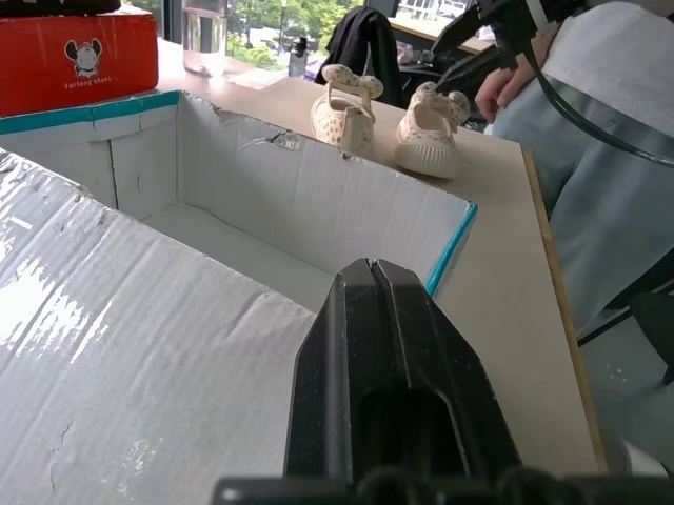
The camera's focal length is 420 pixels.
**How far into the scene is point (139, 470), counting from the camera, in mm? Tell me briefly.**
It's 100 mm away.

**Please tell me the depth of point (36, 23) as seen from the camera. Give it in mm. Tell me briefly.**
It's roughly 371 mm from the lens.

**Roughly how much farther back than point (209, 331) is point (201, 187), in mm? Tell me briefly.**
Point (201, 187) is farther by 191 mm.

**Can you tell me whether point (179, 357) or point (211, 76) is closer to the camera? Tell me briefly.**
It's point (179, 357).

